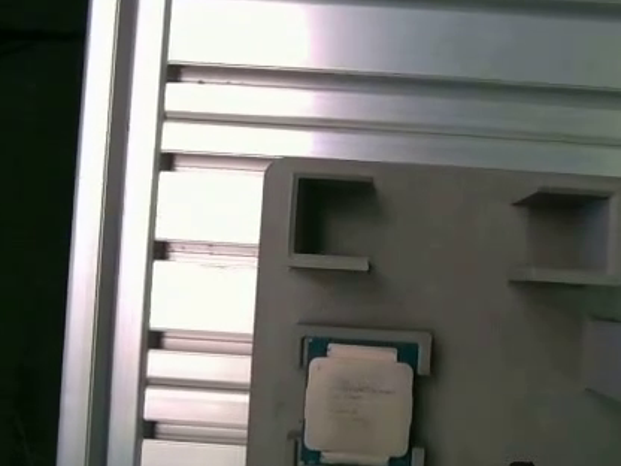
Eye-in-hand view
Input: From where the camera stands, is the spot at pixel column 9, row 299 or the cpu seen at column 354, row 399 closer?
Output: The nearer one is the cpu seen at column 354, row 399.
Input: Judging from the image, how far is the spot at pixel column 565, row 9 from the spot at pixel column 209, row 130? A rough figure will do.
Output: Somewhere around 169 mm.
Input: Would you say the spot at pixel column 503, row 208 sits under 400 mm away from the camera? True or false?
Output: True.
